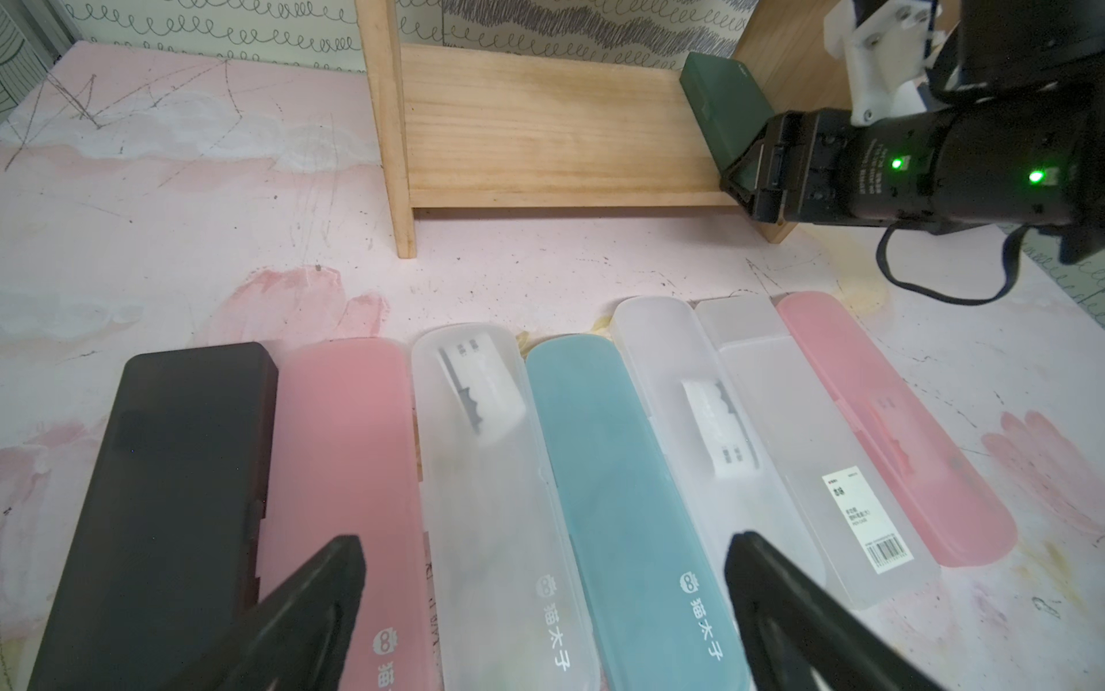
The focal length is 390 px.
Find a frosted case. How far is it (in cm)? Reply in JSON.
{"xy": [508, 591], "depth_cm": 20.1}
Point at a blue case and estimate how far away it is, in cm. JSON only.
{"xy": [662, 617], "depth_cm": 20.8}
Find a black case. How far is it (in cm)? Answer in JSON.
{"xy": [159, 584], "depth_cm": 17.5}
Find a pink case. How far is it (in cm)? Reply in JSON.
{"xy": [957, 512], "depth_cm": 27.9}
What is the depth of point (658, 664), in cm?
19.6
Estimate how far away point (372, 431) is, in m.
0.231
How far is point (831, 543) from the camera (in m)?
0.245
